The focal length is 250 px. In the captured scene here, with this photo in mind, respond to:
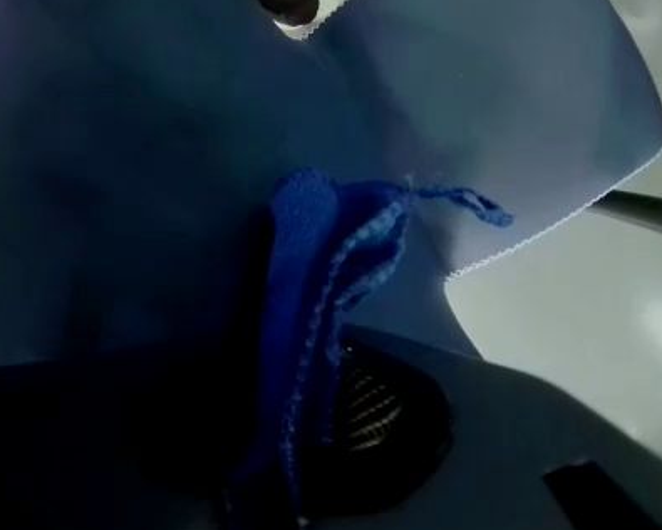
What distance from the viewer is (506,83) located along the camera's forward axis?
0.21m

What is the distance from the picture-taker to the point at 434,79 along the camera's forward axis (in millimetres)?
233

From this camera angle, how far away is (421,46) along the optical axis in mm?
218

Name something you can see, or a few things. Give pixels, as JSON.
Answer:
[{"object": "blue knitted cloth", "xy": [329, 264]}]

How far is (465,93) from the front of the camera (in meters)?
0.23

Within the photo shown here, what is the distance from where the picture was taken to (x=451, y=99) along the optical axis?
0.784 feet

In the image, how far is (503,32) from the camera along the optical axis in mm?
184

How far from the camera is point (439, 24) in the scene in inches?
7.84

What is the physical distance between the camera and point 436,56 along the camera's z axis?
0.720 ft
